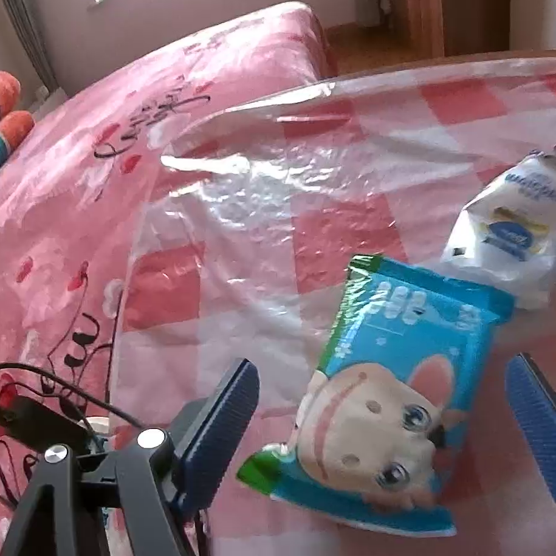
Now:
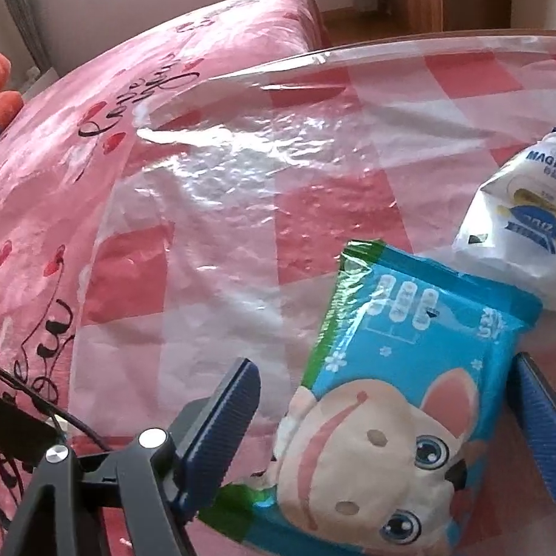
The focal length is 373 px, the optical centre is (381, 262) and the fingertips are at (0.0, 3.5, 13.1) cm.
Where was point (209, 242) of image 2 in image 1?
[236, 259]
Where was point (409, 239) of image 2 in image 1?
[405, 253]
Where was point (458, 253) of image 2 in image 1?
[445, 263]
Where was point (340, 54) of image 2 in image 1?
[344, 85]
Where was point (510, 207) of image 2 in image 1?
[489, 223]
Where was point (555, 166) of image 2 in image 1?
[529, 187]
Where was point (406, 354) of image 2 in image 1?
[397, 343]
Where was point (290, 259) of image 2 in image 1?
[306, 272]
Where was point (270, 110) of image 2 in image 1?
[283, 140]
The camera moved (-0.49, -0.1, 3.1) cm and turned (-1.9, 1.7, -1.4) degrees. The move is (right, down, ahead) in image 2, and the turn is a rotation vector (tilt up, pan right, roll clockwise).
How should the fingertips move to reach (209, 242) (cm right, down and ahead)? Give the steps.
Same point in image 1: (236, 259)
Lens distortion: too large to triangulate
Estimated depth ≈ 16.4 cm
Right of the camera ≈ -8.1 cm
Down from the camera ≈ -0.9 cm
Offset = (right, down, depth) - fingertips = (-8.1, -0.9, 16.4) - (0.0, 3.5, 13.1) = (-8.1, -4.4, 3.3) cm
Would closing now pinch that exact spot? no
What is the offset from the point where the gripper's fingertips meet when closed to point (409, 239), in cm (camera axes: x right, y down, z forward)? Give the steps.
Same point in image 1: (405, 253)
Lens distortion: small
With the camera's turn undone = (405, 253) rotated by (1.9, -1.7, 1.4) degrees = (394, 241)
Disparity in x = 394 - 409 = -15 px
Pixels from centre = 394 - 381 = 13 px
Depth = (focal length · move right - pixels from centre · move ahead) / disparity = (373 · (-0.49) - 13 · 3.1) / (-15) = (-182.77 - 40.3) / (-15) = -223.07 / (-15) = 14.9 cm
Right of the camera = (x - centre x) · depth / focal length = (409 - 381) · 14.9 / 373 = 1.1 cm
Down from the camera = (y - centre y) · depth / focal length = (239 - 262) · 14.9 / 373 = -0.9 cm
Offset = (right, down, depth) - fingertips = (1.1, -0.9, 14.9) - (0.0, 3.5, 13.1) = (1.1, -4.4, 1.8) cm
Would closing now pinch that exact spot? no
